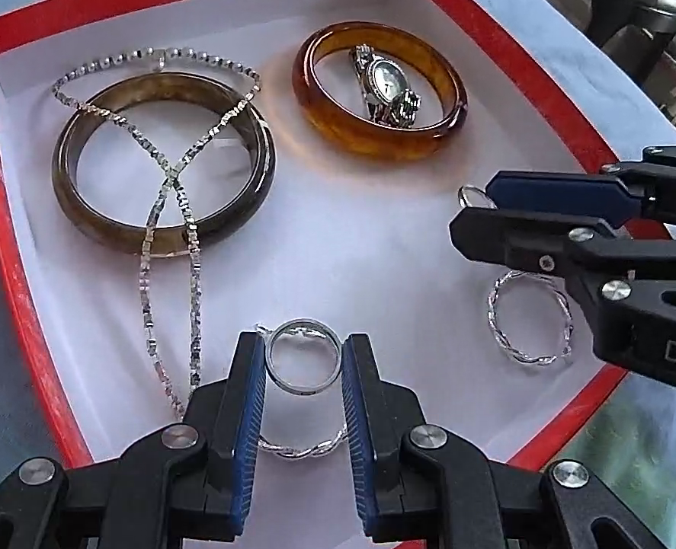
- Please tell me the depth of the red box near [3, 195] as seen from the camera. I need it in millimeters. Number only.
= 105
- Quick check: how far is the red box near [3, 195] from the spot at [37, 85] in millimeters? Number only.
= 69
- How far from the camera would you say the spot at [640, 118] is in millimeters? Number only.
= 259
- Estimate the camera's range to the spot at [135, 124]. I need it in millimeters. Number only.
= 153
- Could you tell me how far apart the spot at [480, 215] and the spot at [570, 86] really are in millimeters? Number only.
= 162
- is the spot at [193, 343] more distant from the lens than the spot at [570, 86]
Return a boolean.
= false
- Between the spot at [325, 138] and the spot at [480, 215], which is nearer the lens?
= spot at [480, 215]
